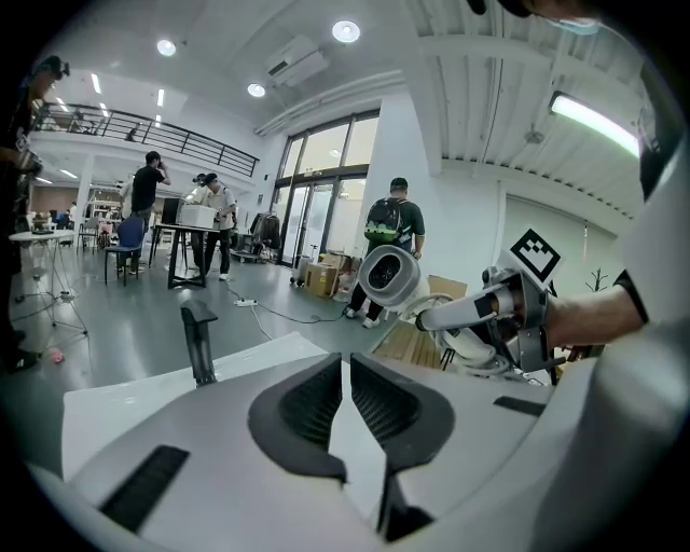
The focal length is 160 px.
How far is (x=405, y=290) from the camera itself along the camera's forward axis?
0.520 ft

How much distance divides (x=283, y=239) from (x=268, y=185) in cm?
196.7

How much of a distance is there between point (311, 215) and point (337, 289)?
2.336 metres

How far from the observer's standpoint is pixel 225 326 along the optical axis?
1.129 m

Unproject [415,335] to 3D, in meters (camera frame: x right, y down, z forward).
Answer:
(0.903, 0.769, 1.909)

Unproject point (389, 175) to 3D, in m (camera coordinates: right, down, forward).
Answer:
(0.800, -1.781, 2.567)

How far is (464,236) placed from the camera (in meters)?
2.046

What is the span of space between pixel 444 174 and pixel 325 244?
2.698 metres

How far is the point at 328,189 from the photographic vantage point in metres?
3.624

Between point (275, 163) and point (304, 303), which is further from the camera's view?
point (275, 163)

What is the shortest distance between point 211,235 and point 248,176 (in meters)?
4.160

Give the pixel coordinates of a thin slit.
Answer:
[345,373]

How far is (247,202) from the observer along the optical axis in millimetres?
4934

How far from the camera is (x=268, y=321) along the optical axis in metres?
1.397

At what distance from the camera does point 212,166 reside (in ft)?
11.792

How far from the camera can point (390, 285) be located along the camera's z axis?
0.163 metres

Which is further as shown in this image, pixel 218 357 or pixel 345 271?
pixel 345 271

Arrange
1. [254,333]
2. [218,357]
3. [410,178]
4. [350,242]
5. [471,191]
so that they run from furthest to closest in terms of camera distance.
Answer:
[350,242], [410,178], [471,191], [254,333], [218,357]
